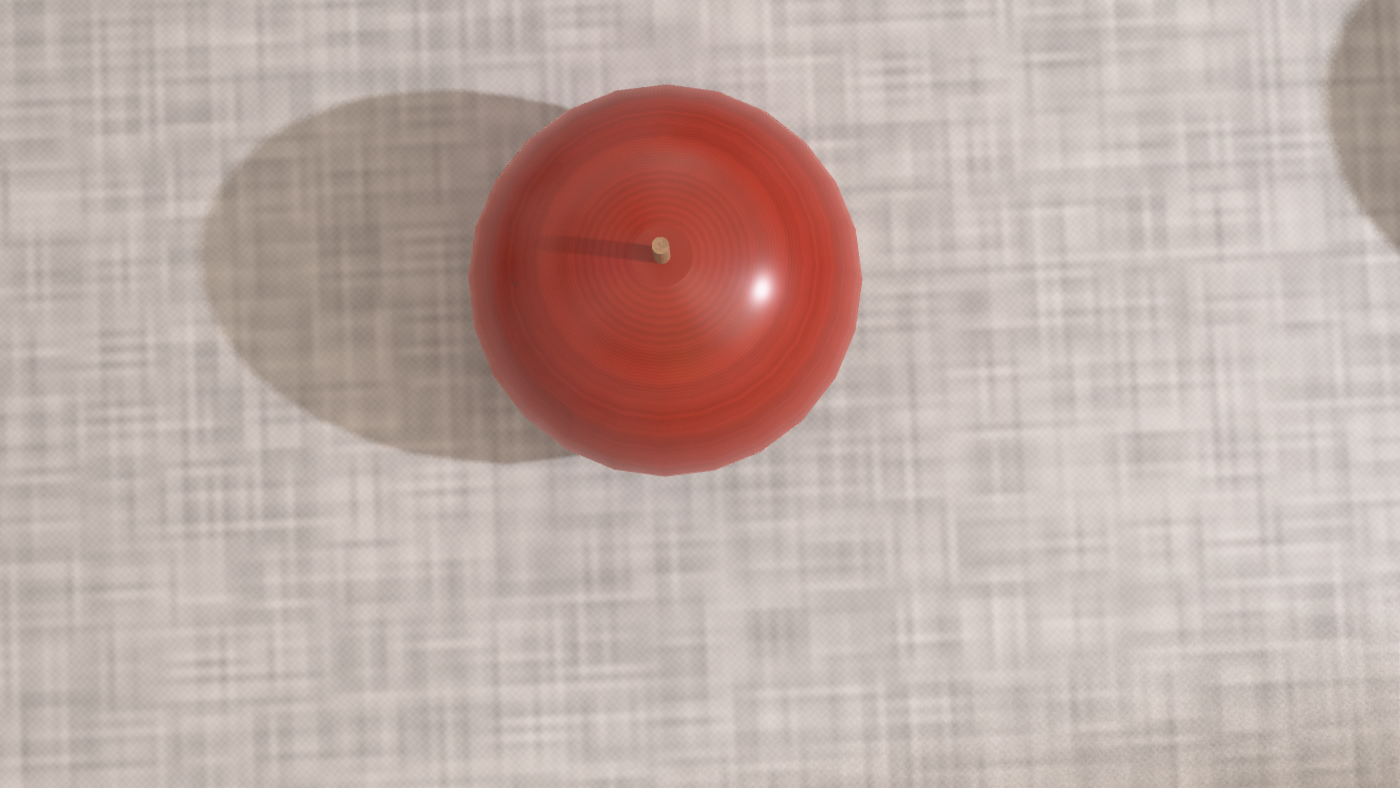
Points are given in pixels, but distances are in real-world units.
How far from pixel (695, 482) is pixel (753, 735)? Approximately 4.6 centimetres.
For pixel (653, 172) and pixel (753, 735), which is farther from the camera? Pixel (753, 735).
does pixel (780, 198) exceed 10 centimetres in distance from the camera
True or false? True.
What's farther from the viewpoint: pixel (688, 134) or pixel (226, 734)? Pixel (226, 734).
pixel (695, 482) further than 20 centimetres from cam
True or false? True.
I need the actual distance from pixel (653, 172) to pixel (688, 134), not the on-screen one. Approximately 0.9 centimetres.
